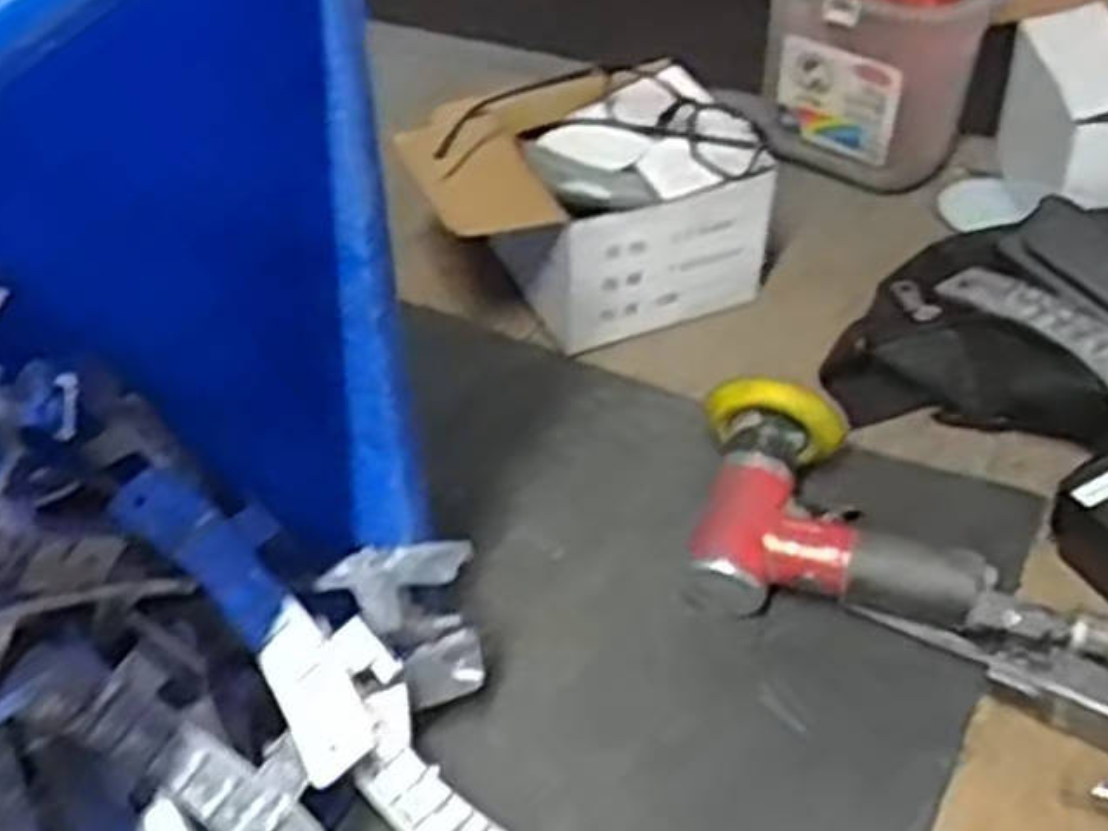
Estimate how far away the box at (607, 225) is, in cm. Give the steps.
Opposite edges: (441, 228), (759, 132)
Physical size ≈ 20.4 cm
Size in the image = √((759 − 441)² + (228 − 132)²) = 332 px
Focal length ≈ 1290 px
Distance from the camera = focal length × physical size ÷ size in the image = 1290 × 20.4 ÷ 332 = 79.3 cm
